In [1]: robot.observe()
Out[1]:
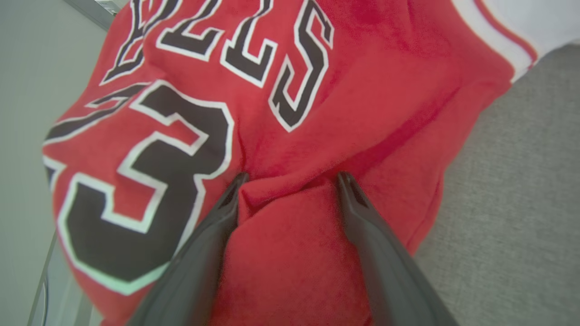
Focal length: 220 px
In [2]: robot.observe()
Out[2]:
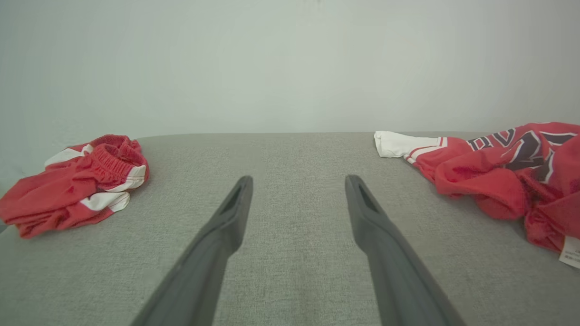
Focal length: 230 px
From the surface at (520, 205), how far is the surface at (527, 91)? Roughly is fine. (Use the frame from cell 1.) 2in
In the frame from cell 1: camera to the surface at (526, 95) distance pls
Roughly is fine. 4in
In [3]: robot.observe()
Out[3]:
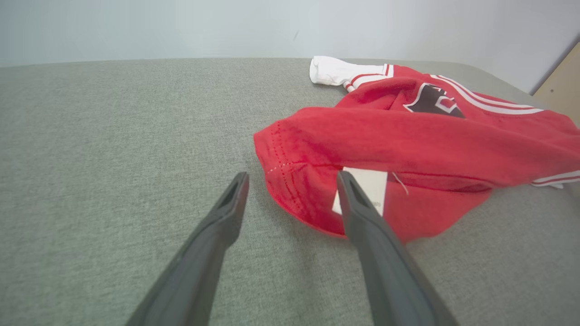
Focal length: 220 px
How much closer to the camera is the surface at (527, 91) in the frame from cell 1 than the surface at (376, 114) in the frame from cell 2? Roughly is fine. 21in
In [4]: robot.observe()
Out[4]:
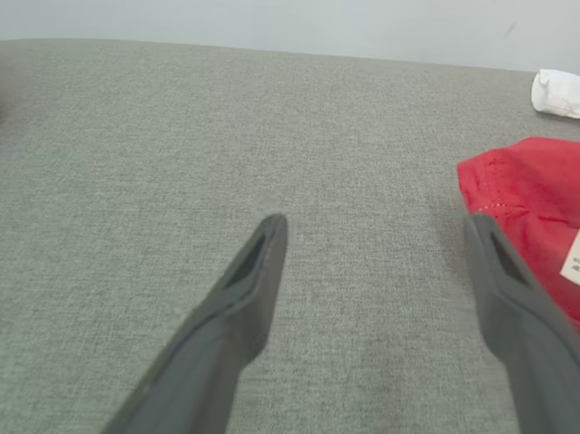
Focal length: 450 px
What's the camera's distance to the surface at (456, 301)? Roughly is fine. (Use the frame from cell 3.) 5in
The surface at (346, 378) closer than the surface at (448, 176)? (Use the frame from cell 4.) yes
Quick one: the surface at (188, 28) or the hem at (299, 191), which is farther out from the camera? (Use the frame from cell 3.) the surface at (188, 28)
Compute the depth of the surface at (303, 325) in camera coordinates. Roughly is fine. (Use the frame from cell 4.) 7in
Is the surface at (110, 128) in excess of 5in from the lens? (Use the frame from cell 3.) yes
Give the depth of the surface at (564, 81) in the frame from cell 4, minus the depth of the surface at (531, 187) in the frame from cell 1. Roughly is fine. 8in
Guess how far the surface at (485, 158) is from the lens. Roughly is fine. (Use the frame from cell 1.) 4in
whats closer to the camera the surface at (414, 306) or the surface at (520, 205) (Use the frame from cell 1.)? the surface at (414, 306)
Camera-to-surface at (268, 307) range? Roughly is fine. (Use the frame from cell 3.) 4in
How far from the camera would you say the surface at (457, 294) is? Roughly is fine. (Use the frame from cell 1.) 4in
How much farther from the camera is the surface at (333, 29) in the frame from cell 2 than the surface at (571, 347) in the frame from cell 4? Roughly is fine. 19in
